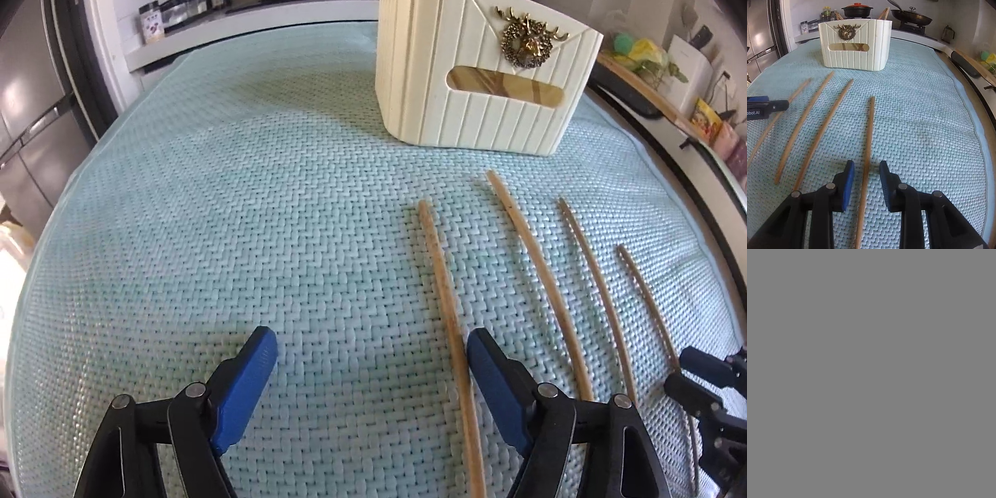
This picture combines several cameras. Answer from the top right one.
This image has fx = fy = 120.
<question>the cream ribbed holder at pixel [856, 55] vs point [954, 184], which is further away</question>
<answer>Farther: the cream ribbed holder at pixel [856, 55]</answer>
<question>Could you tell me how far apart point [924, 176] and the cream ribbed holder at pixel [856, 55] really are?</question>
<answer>About 0.25 m, straight-line.</answer>
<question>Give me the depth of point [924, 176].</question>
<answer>Approximately 0.12 m.</answer>
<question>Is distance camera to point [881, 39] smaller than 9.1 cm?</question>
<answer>No.</answer>
